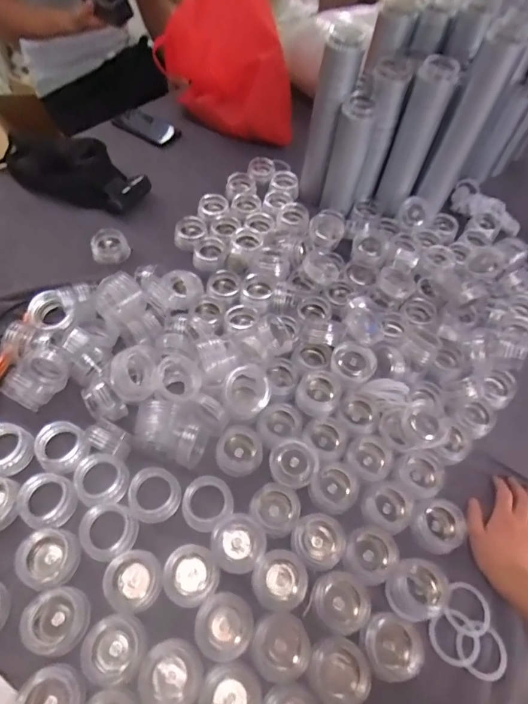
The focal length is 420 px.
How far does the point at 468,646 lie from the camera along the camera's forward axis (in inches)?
18.99

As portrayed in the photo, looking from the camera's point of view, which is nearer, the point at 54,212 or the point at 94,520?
the point at 94,520

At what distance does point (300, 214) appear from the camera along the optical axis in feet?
2.646

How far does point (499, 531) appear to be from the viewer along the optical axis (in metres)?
0.527

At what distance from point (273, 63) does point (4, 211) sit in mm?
634

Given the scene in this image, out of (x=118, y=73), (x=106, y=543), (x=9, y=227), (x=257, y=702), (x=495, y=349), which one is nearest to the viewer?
(x=257, y=702)

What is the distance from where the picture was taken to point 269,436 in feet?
1.900

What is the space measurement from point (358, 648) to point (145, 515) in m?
0.284

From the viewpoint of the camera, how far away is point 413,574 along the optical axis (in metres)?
0.509

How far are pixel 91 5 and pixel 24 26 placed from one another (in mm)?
221

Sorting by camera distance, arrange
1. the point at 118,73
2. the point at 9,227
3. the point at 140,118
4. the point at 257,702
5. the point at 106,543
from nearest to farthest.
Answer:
the point at 257,702
the point at 106,543
the point at 9,227
the point at 140,118
the point at 118,73

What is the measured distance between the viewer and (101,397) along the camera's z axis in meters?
0.564

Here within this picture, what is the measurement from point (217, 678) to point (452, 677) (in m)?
0.256

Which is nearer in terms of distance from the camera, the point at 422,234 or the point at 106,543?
the point at 106,543

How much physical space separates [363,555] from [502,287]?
0.524 metres

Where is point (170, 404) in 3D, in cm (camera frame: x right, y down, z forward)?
(-12.3, 7.0, 56.2)

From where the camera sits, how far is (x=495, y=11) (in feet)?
2.132

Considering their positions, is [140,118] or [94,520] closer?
[94,520]

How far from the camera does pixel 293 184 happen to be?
2.904ft

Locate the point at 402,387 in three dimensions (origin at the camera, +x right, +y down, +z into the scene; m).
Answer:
(0.199, 0.051, 0.610)

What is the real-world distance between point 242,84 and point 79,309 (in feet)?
2.147

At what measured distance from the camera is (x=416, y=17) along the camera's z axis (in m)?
0.776

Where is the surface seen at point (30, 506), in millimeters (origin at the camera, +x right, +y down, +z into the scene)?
(-289, 191, 525)
